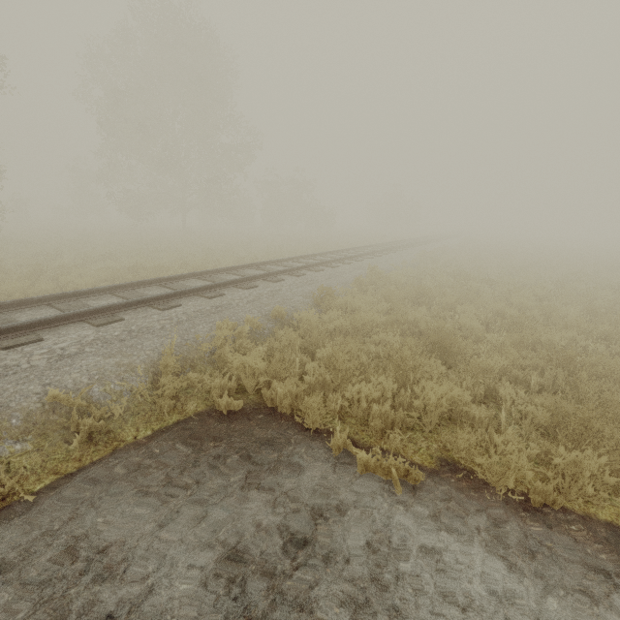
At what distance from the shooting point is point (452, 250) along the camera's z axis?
21.8 meters

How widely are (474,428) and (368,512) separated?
1989mm

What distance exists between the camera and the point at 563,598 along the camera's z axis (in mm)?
2492

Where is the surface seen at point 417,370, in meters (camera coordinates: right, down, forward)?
(1.67, 0.95, 4.84)

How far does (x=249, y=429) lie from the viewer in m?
4.13

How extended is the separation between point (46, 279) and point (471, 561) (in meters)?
13.0

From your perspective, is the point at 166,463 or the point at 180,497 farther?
the point at 166,463

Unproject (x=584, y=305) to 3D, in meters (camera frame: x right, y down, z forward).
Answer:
(8.49, -0.13, 9.58)

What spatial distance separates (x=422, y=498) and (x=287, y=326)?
14.7ft

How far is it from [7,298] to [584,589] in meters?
11.8

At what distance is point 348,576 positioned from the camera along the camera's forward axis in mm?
2570

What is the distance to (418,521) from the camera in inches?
120

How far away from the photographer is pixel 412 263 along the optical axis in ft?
53.3

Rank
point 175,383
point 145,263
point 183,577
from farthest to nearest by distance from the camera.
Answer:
point 145,263 → point 175,383 → point 183,577

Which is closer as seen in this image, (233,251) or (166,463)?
(166,463)

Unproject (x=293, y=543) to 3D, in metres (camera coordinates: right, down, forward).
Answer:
(-0.15, 2.11, 2.79)

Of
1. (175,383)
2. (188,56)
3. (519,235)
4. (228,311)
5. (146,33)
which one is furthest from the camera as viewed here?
(519,235)

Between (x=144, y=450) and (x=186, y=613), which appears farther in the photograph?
(x=144, y=450)

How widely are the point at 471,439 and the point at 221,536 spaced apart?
2854 millimetres

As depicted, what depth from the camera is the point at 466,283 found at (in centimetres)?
1106

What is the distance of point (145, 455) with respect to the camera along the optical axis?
3641 millimetres

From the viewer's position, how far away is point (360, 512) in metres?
3.11
